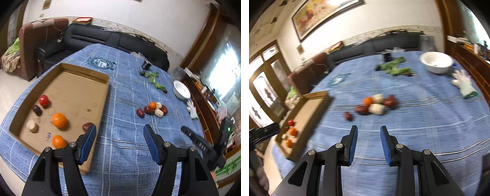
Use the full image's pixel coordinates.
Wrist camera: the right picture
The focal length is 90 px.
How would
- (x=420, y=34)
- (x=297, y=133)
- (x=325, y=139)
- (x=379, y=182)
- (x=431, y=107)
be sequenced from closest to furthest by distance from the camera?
(x=379, y=182) → (x=431, y=107) → (x=325, y=139) → (x=297, y=133) → (x=420, y=34)

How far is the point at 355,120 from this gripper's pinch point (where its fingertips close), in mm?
121

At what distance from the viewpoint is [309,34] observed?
137.0cm

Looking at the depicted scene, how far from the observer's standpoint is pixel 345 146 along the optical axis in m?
0.075

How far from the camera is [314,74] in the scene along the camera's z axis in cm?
145.7

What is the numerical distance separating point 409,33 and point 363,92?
50.55 inches

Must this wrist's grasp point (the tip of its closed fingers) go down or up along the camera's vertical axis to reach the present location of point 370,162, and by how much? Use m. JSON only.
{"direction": "down", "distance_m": 0.077}

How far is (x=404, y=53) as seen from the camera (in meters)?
0.517

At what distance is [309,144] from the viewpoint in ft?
0.717

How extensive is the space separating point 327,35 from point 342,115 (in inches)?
76.98

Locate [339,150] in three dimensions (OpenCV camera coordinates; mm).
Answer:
(-24, 39, 69)

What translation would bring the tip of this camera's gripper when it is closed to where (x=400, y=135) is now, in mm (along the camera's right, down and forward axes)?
(67, 28, 49)

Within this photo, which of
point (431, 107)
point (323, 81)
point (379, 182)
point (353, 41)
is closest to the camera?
point (379, 182)

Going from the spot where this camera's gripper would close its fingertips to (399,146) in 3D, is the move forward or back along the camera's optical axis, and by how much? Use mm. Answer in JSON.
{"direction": "back", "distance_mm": 54}

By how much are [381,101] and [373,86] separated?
110 mm

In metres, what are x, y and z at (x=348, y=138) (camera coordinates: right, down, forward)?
(-0.020, 0.034, 0.087)

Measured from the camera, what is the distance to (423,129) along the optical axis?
6.62 inches

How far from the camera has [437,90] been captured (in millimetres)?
226

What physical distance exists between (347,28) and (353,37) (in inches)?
8.54

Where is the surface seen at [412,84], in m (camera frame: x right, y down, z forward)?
(0.144, -0.064, 0.269)

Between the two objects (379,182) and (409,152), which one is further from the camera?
(379,182)

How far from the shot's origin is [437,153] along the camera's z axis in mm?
119

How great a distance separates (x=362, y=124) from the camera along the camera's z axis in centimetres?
22.9

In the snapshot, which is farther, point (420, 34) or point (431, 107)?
point (420, 34)

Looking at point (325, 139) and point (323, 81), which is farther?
point (323, 81)

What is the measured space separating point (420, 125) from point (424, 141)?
0.039 metres

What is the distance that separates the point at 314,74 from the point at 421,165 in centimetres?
185.4
